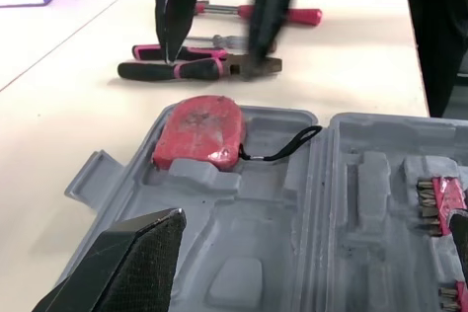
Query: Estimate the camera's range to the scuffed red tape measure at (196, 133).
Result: 27.5 cm
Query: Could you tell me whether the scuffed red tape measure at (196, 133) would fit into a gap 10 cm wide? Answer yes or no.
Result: Yes
